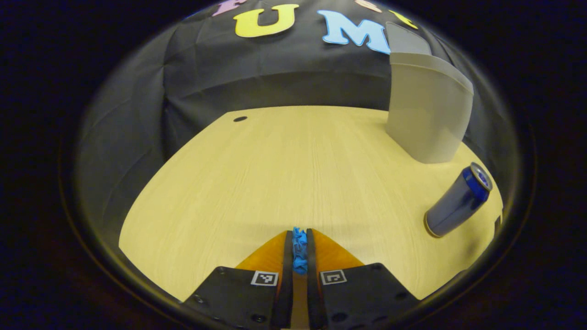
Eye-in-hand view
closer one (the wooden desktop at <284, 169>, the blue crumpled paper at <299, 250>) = the blue crumpled paper
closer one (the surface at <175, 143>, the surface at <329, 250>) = the surface at <329, 250>
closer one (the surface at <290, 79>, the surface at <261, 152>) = the surface at <261, 152>
